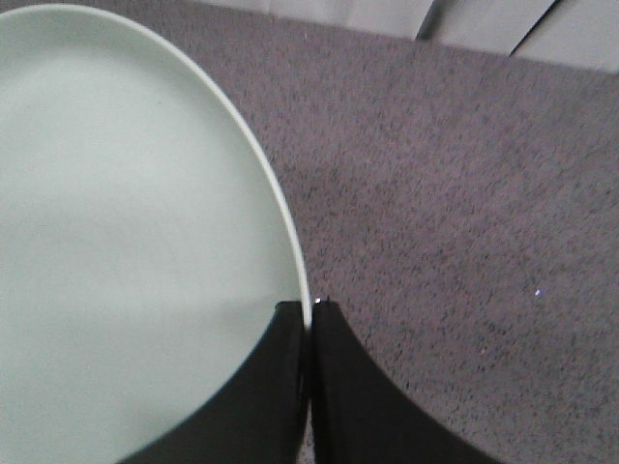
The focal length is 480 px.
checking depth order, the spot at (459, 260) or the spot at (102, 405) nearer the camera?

the spot at (102, 405)

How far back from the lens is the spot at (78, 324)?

16.5 cm

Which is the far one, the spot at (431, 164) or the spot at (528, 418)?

the spot at (431, 164)

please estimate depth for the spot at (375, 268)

35.8 cm

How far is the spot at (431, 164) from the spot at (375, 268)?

10.9 cm

